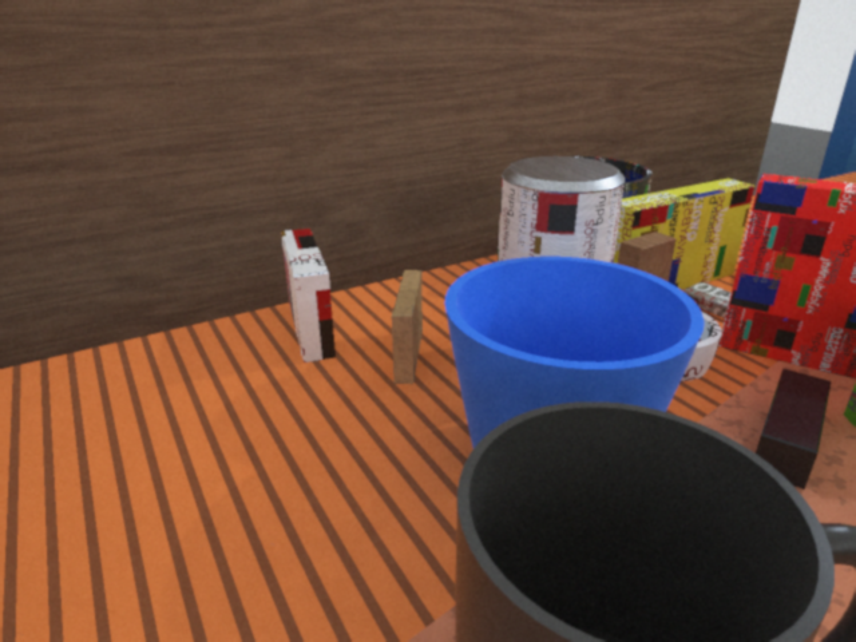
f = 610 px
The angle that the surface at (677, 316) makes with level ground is 81 degrees.
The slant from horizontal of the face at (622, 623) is 87 degrees.
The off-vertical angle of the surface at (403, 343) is 0 degrees.
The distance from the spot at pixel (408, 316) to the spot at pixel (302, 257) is 9 cm.
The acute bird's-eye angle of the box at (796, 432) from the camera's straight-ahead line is 35 degrees.
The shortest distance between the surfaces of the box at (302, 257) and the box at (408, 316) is 4 cm.
